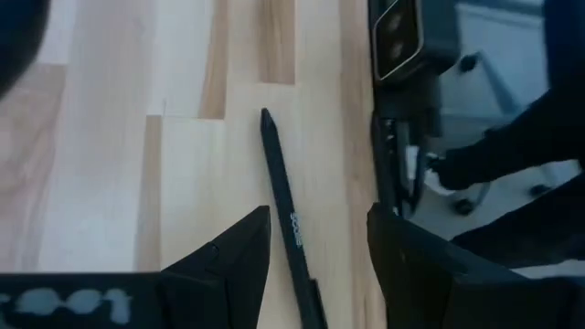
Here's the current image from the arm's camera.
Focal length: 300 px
Q1. How far does pixel (247, 80) lie from the point of view of this shot? Give it in centimeters.
A1. 18.5 cm

Q2. How far back from the lens is pixel (179, 74)? Give it in centimeters.
A2. 17.7 cm

Q3. Depth to pixel (101, 53), please. Give it in centimeters.
A3. 16.9 cm

Q4. what is distance of pixel (220, 118) to the camera
Give it in centimeters.
A4. 17.7 cm

Q5. Next, the distance between pixel (168, 158) and pixel (220, 118). Give it in centimeters.
A5. 3.8 cm

